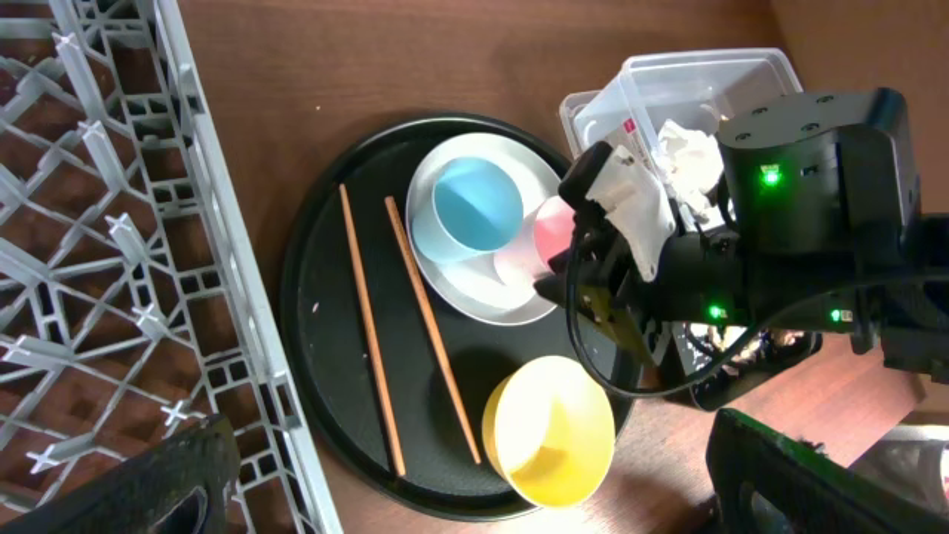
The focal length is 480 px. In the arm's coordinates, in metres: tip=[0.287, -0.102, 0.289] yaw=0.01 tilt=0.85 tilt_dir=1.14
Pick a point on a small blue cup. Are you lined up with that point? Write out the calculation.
Small blue cup: at (469, 215)
Going straight down, the gripper lands at: (293, 416)
Gap right in the image ≈ 0.103 m
Gap up in the image ≈ 0.150 m
Image right, in the arm's axes = (cos(yaw), sin(yaw)) = (cos(0.01), sin(0.01)) = (1.000, 0.010)
Image up, in the arm's axes = (-sin(yaw), cos(yaw)) = (-0.010, 1.000)
Move = gap right × image right + gap up × image up = 0.103 × (1.000, 0.010) + 0.150 × (-0.010, 1.000) = (0.101, 0.151) m
Goal = tip + move = (0.287, -0.102) + (0.101, 0.151) = (0.388, 0.049) m
Length of the move = √(0.101² + 0.151²) = 0.182 m
Lined up (within 0.02 m)? 0.182 ≥ 0.02, so no
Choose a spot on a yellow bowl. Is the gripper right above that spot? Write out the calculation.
Yellow bowl: at (549, 429)
Going straight down, the gripper lands at: (293, 416)
Gap right in the image ≈ 0.226 m
Gap up in the image ≈ -0.010 m
Image right, in the arm's axes = (cos(yaw), sin(yaw)) = (cos(0.01), sin(0.01)) = (1.000, 0.010)
Image up, in the arm's axes = (-sin(yaw), cos(yaw)) = (-0.010, 1.000)
Move = gap right × image right + gap up × image up = 0.226 × (1.000, 0.010) + (-0.010) × (-0.010, 1.000) = (0.226, -0.008) m
Goal = tip + move = (0.287, -0.102) + (0.226, -0.008) = (0.513, -0.110) m
Length of the move = √(0.226² + (-0.008)²) = 0.226 m
Lined up (within 0.02 m)? 0.226 ≥ 0.02, so no
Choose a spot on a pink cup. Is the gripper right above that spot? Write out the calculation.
Pink cup: at (541, 239)
Going straight down, the gripper lands at: (293, 416)
Gap right in the image ≈ 0.166 m
Gap up in the image ≈ 0.140 m
Image right, in the arm's axes = (cos(yaw), sin(yaw)) = (cos(0.01), sin(0.01)) = (1.000, 0.010)
Image up, in the arm's axes = (-sin(yaw), cos(yaw)) = (-0.010, 1.000)
Move = gap right × image right + gap up × image up = 0.166 × (1.000, 0.010) + 0.140 × (-0.010, 1.000) = (0.165, 0.142) m
Goal = tip + move = (0.287, -0.102) + (0.165, 0.142) = (0.452, 0.040) m
Length of the move = √(0.165² + 0.142²) = 0.218 m
Lined up (within 0.02 m)? 0.218 ≥ 0.02, so no
